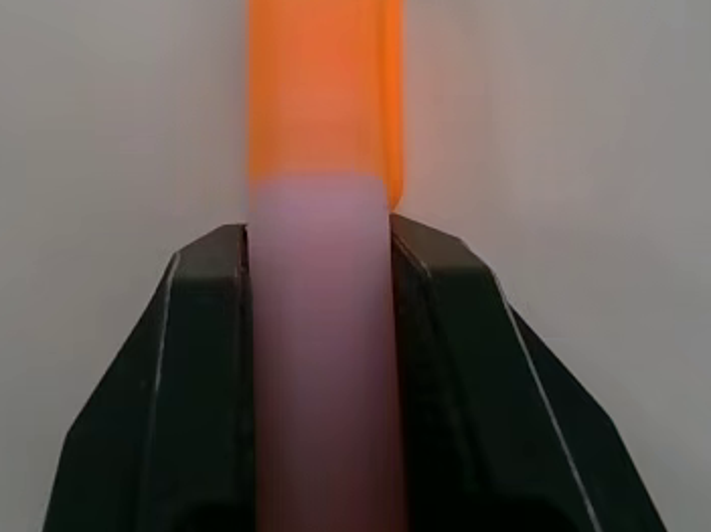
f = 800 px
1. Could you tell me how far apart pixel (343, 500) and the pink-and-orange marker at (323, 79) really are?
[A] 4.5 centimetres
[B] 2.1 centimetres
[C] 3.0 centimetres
[A] 4.5 centimetres
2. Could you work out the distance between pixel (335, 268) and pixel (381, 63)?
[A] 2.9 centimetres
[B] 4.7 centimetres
[A] 2.9 centimetres
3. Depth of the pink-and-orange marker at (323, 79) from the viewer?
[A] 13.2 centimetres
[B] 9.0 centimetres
[B] 9.0 centimetres
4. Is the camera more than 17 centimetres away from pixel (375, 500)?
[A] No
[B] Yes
[A] No
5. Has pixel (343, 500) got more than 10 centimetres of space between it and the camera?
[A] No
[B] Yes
[A] No
